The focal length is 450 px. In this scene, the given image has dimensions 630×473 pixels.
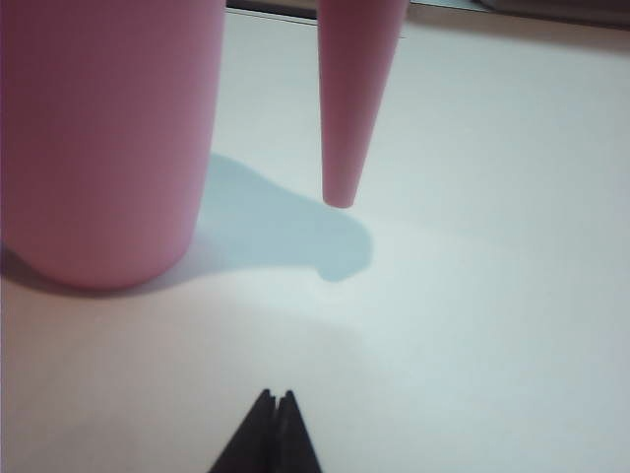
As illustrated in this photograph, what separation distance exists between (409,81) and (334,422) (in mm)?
339

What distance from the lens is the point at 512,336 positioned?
0.662 feet

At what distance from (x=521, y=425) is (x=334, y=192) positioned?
114 mm

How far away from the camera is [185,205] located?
194 millimetres

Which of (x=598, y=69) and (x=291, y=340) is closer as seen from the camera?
(x=291, y=340)

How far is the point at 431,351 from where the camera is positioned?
194 millimetres

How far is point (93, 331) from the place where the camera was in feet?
0.63

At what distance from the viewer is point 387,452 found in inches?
6.32

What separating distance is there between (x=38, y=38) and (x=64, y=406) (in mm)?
128

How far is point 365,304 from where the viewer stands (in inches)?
8.34

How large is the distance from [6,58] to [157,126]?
46mm

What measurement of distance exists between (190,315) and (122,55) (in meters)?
0.12

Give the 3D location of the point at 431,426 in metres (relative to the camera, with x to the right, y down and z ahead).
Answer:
(0.042, 0.072, 0.169)

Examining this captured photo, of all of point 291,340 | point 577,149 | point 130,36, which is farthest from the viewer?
point 577,149

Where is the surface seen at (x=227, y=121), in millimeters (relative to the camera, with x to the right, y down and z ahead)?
(-71, -87, 343)

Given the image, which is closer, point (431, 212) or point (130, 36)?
point (130, 36)

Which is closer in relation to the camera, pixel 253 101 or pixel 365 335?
pixel 365 335

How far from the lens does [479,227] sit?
0.851ft

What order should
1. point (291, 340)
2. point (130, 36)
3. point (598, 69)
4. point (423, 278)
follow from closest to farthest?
1. point (130, 36)
2. point (291, 340)
3. point (423, 278)
4. point (598, 69)

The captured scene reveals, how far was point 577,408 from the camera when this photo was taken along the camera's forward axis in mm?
177

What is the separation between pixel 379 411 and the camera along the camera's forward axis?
0.17m

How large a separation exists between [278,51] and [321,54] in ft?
1.14

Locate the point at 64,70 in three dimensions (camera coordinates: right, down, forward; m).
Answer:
(-0.068, -0.044, 0.119)
